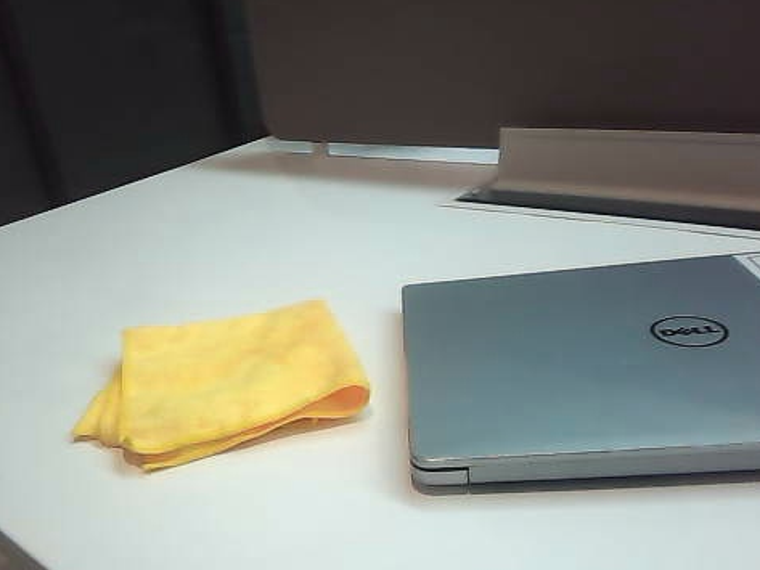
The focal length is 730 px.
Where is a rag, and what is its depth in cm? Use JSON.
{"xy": [230, 382], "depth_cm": 45.5}
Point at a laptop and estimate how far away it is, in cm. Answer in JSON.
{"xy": [598, 370], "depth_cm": 39.7}
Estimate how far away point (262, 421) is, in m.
0.412
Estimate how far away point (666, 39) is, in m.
0.673
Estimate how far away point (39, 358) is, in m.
0.568
